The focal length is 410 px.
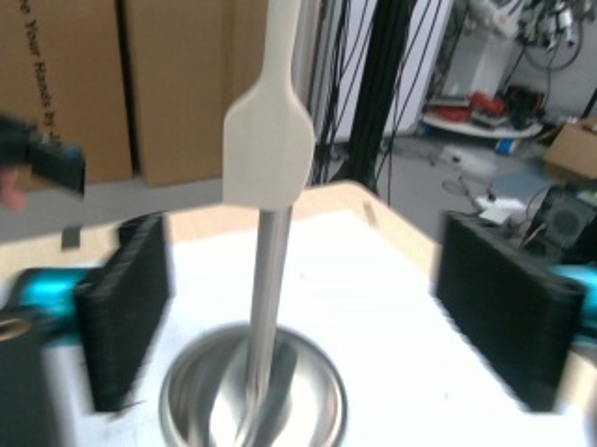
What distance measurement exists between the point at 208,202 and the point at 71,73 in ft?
2.444

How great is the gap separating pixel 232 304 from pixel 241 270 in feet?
0.177

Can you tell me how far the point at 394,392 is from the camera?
344mm

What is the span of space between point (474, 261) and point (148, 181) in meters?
1.861

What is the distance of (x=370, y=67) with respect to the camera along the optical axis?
4.270ft

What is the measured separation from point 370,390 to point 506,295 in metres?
0.293

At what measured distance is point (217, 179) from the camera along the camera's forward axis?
196.3 cm

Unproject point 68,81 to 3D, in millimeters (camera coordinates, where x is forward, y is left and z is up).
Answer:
(1516, 910, 565)

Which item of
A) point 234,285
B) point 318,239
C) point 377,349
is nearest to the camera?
point 377,349

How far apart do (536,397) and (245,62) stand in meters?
1.842

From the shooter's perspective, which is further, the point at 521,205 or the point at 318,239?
the point at 521,205

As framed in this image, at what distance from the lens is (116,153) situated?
1767mm

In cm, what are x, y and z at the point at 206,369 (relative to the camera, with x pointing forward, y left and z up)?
(32.2, 7.5, -11.9)

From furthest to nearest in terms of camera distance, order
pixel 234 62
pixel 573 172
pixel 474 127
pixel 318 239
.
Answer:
pixel 474 127
pixel 573 172
pixel 234 62
pixel 318 239

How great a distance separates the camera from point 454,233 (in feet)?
0.305

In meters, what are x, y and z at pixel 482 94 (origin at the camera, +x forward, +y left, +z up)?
(2.753, -1.188, 0.846)

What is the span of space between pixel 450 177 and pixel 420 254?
75.10 inches

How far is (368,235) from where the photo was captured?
542 millimetres

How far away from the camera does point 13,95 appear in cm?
144.1

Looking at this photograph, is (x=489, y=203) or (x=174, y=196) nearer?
(x=174, y=196)

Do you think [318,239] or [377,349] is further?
[318,239]

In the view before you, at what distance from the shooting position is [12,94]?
143.4cm

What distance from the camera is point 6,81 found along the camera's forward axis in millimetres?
1403
